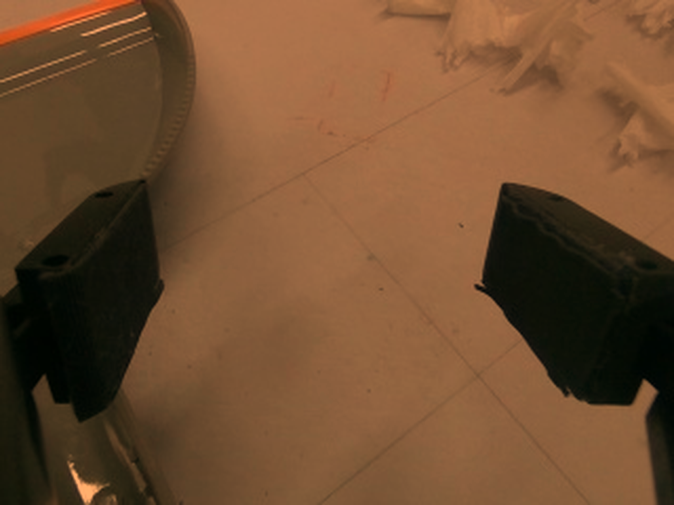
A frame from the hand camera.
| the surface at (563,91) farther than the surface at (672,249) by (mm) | 35 |
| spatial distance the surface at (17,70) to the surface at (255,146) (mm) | 109 |
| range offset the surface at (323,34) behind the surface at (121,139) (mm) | 43 |
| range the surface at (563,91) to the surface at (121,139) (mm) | 187 |
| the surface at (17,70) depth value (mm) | 181 |
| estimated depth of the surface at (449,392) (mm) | 140 |
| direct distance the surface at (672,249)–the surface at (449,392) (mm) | 100 |
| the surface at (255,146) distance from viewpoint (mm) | 179 |
